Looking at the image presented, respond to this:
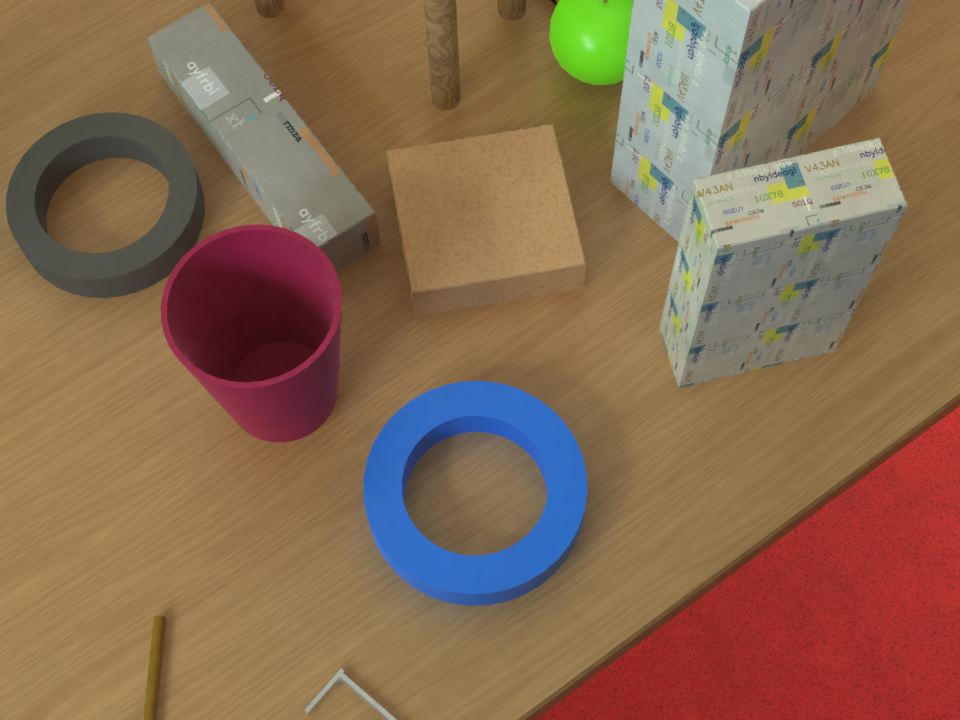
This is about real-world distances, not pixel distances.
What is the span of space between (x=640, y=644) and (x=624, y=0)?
2.302 feet

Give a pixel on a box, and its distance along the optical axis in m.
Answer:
(485, 220), 0.818 m

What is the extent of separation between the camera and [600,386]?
811 mm

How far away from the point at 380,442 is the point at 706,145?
0.226m

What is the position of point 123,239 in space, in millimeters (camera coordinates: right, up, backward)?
(-205, 69, -852)

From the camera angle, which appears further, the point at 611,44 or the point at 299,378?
the point at 611,44

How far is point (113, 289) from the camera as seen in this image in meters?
0.828

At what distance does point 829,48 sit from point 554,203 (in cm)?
16.8

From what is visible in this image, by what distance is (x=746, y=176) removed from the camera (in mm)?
673

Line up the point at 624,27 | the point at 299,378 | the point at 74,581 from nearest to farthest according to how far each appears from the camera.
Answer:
the point at 299,378
the point at 74,581
the point at 624,27

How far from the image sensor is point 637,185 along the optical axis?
2.743ft

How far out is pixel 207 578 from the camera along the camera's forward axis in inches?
30.36

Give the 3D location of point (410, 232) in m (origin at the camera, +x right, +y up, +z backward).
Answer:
(-0.038, 0.070, -0.816)

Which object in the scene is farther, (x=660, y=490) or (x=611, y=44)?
(x=611, y=44)

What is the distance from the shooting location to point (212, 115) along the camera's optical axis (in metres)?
0.839

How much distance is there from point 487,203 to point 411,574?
0.213m

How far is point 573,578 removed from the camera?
768 millimetres

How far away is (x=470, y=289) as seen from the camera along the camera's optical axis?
2.655 ft
